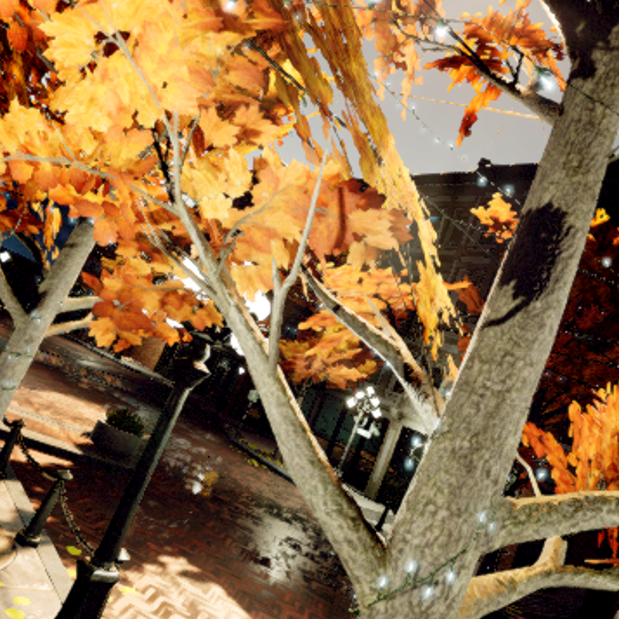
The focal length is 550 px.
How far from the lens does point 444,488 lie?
188 centimetres

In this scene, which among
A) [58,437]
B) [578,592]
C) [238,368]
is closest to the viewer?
[58,437]

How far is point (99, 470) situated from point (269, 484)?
668 centimetres

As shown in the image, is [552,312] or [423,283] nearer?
[552,312]

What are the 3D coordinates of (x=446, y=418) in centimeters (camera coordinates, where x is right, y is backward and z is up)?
(50, -201, -39)

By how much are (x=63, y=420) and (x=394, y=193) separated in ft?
43.5

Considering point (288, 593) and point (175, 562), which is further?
point (288, 593)

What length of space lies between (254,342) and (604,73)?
1.76m

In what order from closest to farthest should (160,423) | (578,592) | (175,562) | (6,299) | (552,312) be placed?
(552,312) → (160,423) → (6,299) → (175,562) → (578,592)

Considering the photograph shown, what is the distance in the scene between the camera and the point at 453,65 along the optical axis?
328 cm

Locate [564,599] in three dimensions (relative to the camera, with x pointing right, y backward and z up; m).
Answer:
(7.80, -17.27, -8.78)

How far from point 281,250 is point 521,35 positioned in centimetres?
311

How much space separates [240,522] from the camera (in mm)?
11449

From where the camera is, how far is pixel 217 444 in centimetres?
1989

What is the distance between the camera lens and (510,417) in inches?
76.5

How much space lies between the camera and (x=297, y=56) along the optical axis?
1776mm

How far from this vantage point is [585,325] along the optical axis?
13.5m

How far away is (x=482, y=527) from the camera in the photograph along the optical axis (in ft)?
5.99

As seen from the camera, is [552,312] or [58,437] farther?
[58,437]

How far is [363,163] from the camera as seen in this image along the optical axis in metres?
2.22

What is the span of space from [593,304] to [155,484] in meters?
11.0

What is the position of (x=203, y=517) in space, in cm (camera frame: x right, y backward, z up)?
(-199, -1078, -391)

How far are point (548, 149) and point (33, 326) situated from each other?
5.57 metres
